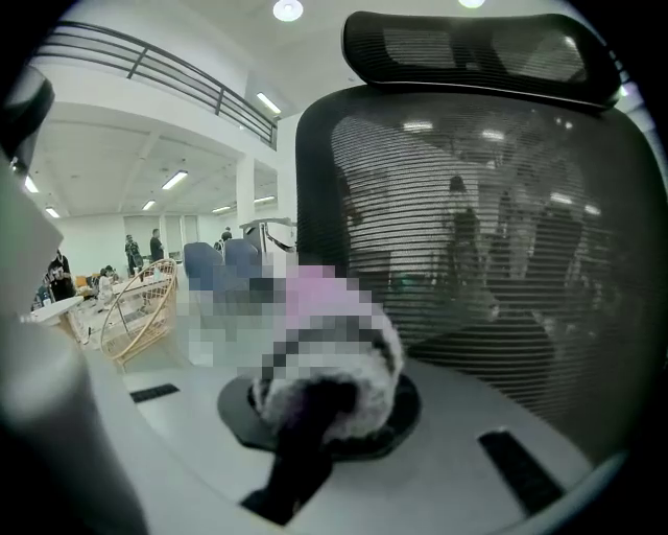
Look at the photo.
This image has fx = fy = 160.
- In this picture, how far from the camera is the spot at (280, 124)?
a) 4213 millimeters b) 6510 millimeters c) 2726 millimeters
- c
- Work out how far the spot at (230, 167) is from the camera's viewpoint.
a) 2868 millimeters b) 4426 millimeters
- a
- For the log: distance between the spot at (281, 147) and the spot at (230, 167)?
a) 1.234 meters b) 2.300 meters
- a
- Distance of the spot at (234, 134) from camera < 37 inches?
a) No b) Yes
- a
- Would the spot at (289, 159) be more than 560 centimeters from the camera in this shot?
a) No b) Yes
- a
